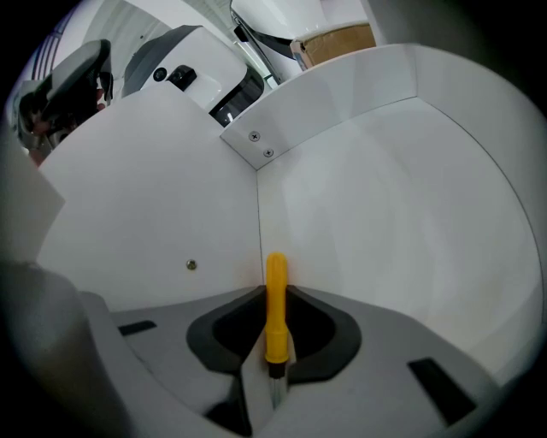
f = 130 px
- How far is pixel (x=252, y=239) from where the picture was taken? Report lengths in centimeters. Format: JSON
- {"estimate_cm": 14.3}
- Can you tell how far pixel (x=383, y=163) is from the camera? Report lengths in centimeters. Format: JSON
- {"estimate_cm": 9.8}
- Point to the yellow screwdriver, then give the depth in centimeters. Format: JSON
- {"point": [276, 294], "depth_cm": 10.5}
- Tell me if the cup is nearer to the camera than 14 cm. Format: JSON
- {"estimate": null}
